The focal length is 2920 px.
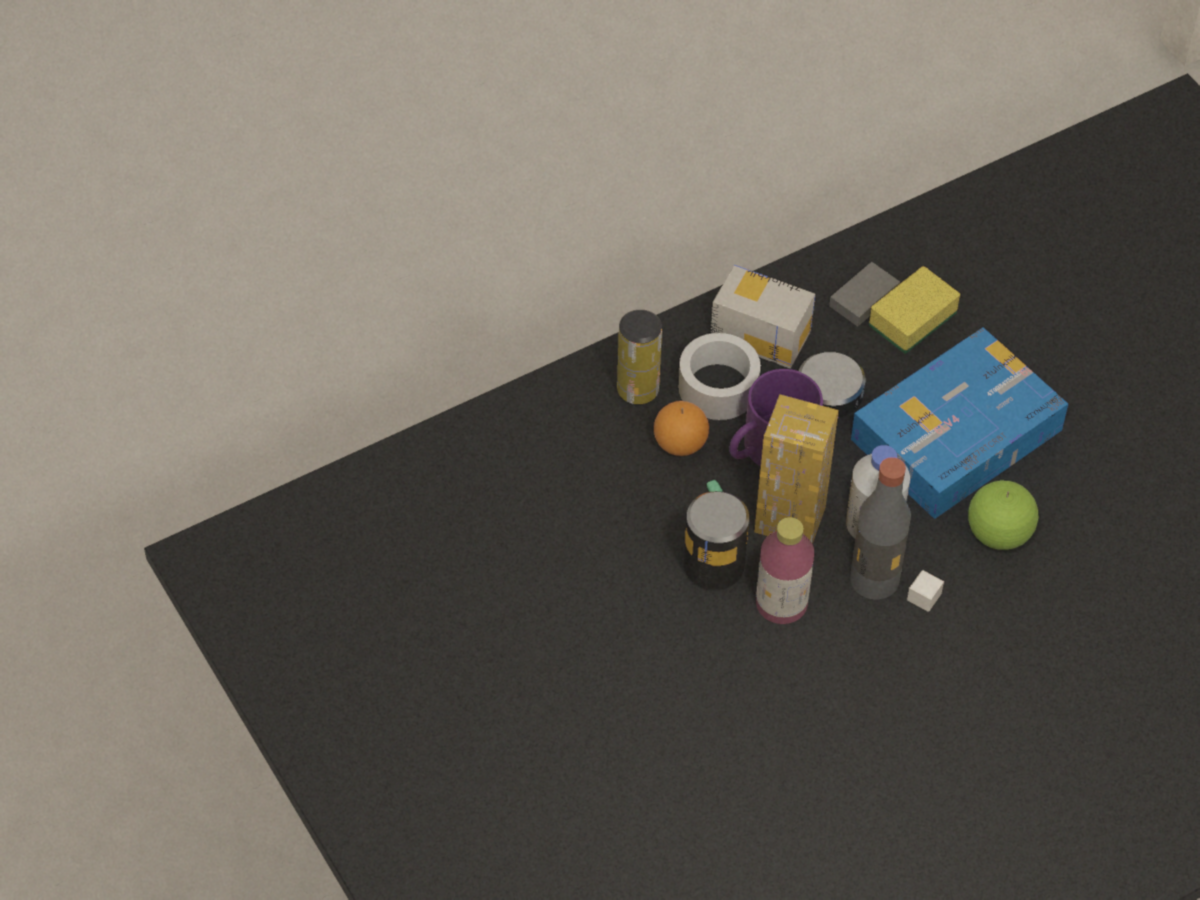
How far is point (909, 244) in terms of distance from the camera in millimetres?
3846

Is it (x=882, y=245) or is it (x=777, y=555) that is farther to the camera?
(x=882, y=245)

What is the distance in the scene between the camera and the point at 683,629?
348.9 centimetres

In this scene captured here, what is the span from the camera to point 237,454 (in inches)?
182.24

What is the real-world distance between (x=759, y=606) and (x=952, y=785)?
12.62 inches

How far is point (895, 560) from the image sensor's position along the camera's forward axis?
345.8 centimetres

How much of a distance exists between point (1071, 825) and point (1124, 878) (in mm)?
86

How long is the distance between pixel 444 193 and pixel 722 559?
1644 mm

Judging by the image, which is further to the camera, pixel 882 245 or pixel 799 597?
pixel 882 245

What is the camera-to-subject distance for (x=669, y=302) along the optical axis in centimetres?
482.2

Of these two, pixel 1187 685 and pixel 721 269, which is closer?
pixel 1187 685

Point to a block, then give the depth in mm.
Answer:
(925, 590), 3492 mm

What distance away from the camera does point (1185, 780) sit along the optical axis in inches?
132.97

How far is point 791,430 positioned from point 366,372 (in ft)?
4.754

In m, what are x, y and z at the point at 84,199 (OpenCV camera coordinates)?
(-0.872, -0.424, 4.936)

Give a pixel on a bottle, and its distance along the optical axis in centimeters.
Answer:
(785, 573), 340.8 centimeters

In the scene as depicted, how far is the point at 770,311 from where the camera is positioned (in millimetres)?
3678

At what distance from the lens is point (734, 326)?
145.89 inches

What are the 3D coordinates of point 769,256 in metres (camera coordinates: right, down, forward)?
(0.284, -0.324, 4.882)
